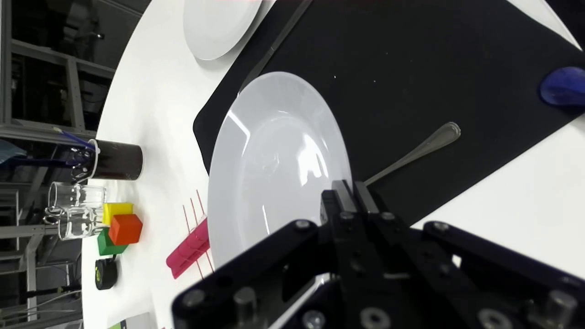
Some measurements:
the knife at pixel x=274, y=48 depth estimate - 459 mm
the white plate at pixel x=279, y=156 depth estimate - 248 mm
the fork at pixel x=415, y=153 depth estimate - 309 mm
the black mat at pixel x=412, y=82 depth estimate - 320 mm
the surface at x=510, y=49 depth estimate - 266 mm
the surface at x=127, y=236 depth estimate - 692 mm
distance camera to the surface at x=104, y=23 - 3257 mm
